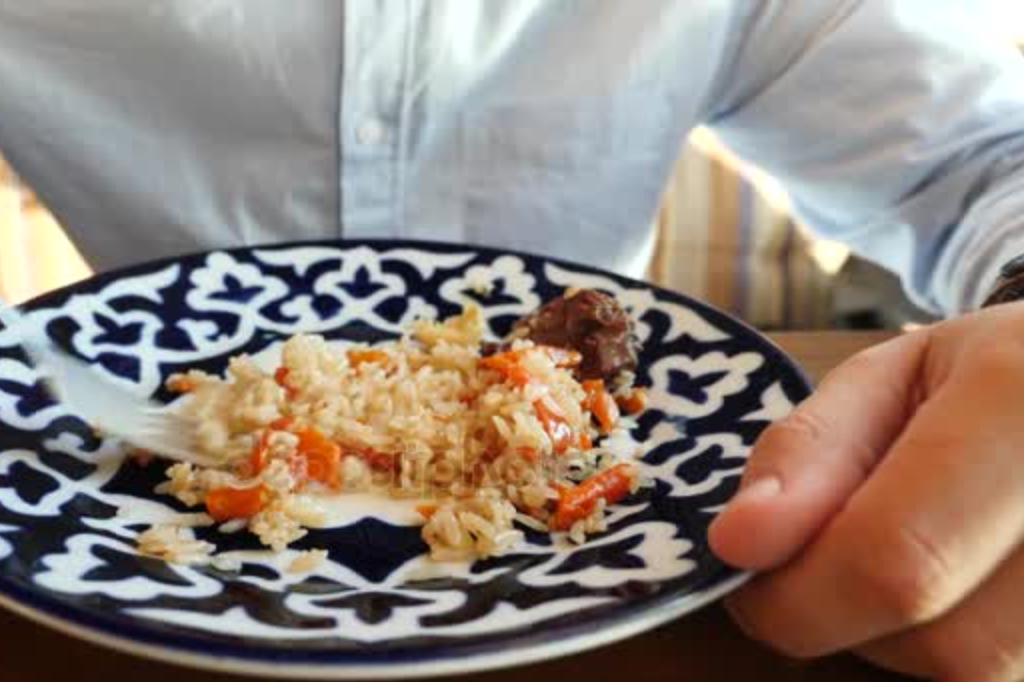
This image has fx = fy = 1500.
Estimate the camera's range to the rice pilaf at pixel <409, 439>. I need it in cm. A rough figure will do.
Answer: 47
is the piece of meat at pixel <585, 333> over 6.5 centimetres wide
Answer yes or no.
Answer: No.
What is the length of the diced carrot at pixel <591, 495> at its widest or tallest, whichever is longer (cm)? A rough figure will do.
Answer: 3
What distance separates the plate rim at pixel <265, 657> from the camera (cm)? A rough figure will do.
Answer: 33
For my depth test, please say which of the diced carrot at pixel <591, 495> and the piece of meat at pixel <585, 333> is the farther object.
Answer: piece of meat
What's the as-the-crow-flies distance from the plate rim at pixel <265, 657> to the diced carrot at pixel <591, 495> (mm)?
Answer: 131
